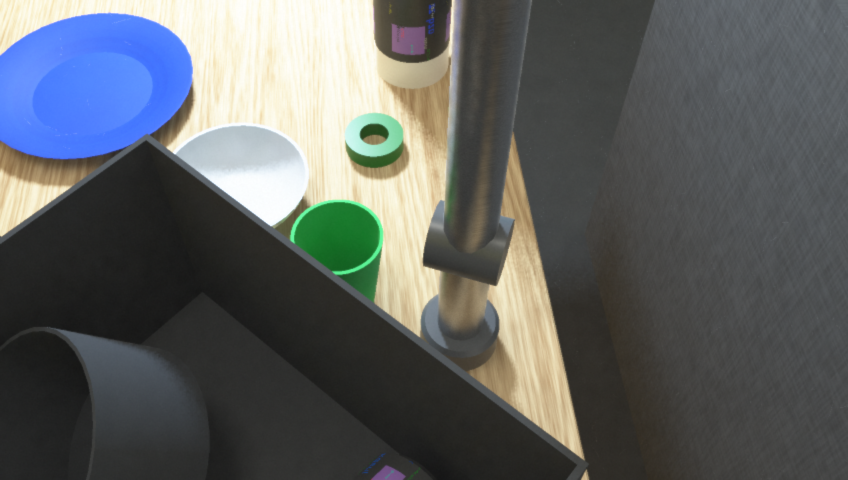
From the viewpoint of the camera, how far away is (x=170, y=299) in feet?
2.535

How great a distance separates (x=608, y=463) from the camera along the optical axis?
1.593m

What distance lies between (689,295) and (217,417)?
835 millimetres

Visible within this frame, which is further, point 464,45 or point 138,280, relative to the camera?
point 138,280

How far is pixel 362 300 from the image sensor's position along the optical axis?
0.554m

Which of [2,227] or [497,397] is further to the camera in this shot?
[2,227]

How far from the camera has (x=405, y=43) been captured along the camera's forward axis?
92.2 centimetres

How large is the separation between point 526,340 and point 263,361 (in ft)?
0.803

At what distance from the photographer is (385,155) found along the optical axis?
0.894 m

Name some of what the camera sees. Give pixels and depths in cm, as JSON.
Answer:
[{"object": "plate", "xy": [91, 85], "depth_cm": 96.5}, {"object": "cup", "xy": [343, 241], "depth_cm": 77.4}]

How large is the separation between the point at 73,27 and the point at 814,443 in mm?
1000

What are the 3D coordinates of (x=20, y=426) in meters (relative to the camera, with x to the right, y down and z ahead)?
(-0.313, 0.145, 0.650)

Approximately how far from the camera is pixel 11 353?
615 mm

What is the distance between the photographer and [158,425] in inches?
22.28

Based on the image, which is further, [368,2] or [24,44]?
[368,2]

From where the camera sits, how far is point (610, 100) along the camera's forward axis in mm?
2153

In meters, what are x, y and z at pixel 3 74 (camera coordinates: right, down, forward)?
(-0.479, -0.188, 0.954)

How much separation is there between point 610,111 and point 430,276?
4.695ft
